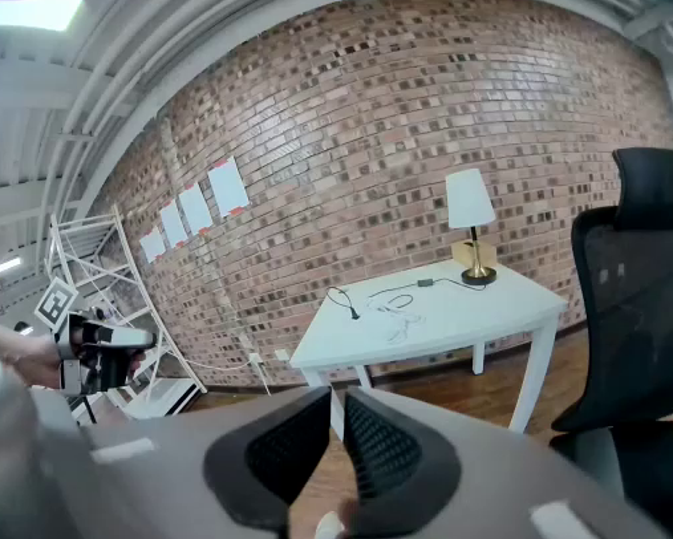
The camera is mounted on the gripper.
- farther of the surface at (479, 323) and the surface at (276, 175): The surface at (276, 175).
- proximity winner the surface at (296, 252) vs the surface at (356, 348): The surface at (356, 348).
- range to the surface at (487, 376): 971 mm.
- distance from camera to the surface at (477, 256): 624 mm.
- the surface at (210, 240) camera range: 1167 mm.
